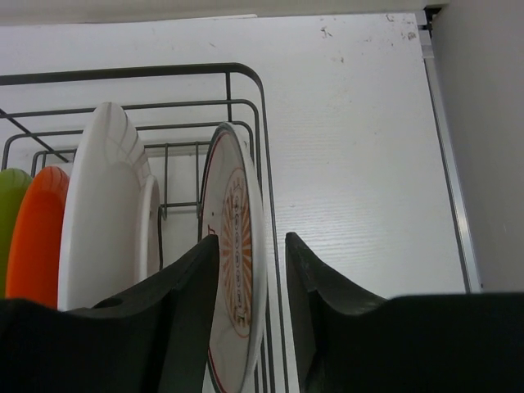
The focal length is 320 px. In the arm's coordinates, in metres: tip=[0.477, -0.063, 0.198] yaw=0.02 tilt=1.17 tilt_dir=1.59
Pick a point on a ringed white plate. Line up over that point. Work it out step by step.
Ringed white plate: at (99, 266)
Where the gripper would land: (259, 270)
Error right in the image ≈ -0.060 m
Error up in the image ≈ -0.013 m
Image right, in the arm's axes = (cos(yaw), sin(yaw)) = (cos(0.02), sin(0.02)) = (1.000, 0.020)
Image up, in the arm's axes = (-sin(yaw), cos(yaw)) = (-0.020, 1.000)
Move = error right × image right + error up × image up = -0.060 × (1.000, 0.020) + (-0.013) × (-0.020, 1.000) = (-0.060, -0.014) m
Goal = tip + move = (0.477, -0.063) + (-0.060, -0.014) = (0.417, -0.077) m
Length of the move = √((-0.060)² + (-0.014)²) = 0.062 m
Lined up before the move (within 0.02 m)? 0.062 ≥ 0.02, so no
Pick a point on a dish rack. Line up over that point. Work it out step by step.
Dish rack: at (79, 75)
Where the gripper would land: (259, 270)
Error right in the image ≈ -0.129 m
Error up in the image ≈ 0.131 m
Image right, in the arm's axes = (cos(yaw), sin(yaw)) = (cos(0.02), sin(0.02)) = (1.000, 0.020)
Image up, in the arm's axes = (-sin(yaw), cos(yaw)) = (-0.020, 1.000)
Move = error right × image right + error up × image up = -0.129 × (1.000, 0.020) + 0.131 × (-0.020, 1.000) = (-0.132, 0.128) m
Goal = tip + move = (0.477, -0.063) + (-0.132, 0.128) = (0.345, 0.065) m
Length of the move = √((-0.132)² + 0.128²) = 0.184 m
Lined up before the move (within 0.02 m)? 0.184 ≥ 0.02, so no
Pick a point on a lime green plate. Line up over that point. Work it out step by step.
Lime green plate: at (15, 182)
Where the gripper would land: (259, 270)
Error right in the image ≈ -0.163 m
Error up in the image ≈ 0.050 m
Image right, in the arm's axes = (cos(yaw), sin(yaw)) = (cos(0.02), sin(0.02)) = (1.000, 0.020)
Image up, in the arm's axes = (-sin(yaw), cos(yaw)) = (-0.020, 1.000)
Move = error right × image right + error up × image up = -0.163 × (1.000, 0.020) + 0.050 × (-0.020, 1.000) = (-0.164, 0.047) m
Goal = tip + move = (0.477, -0.063) + (-0.164, 0.047) = (0.313, -0.016) m
Length of the move = √((-0.164)² + 0.047²) = 0.171 m
Lined up before the move (within 0.02 m)? 0.171 ≥ 0.02, so no
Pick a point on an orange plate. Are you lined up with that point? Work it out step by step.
Orange plate: at (37, 233)
Where the gripper would land: (259, 270)
Error right in the image ≈ -0.124 m
Error up in the image ≈ 0.010 m
Image right, in the arm's axes = (cos(yaw), sin(yaw)) = (cos(0.02), sin(0.02)) = (1.000, 0.020)
Image up, in the arm's axes = (-sin(yaw), cos(yaw)) = (-0.020, 1.000)
Move = error right × image right + error up × image up = -0.124 × (1.000, 0.020) + 0.010 × (-0.020, 1.000) = (-0.124, 0.008) m
Goal = tip + move = (0.477, -0.063) + (-0.124, 0.008) = (0.353, -0.055) m
Length of the move = √((-0.124)² + 0.008²) = 0.124 m
Lined up (within 0.02 m)? 0.124 ≥ 0.02, so no
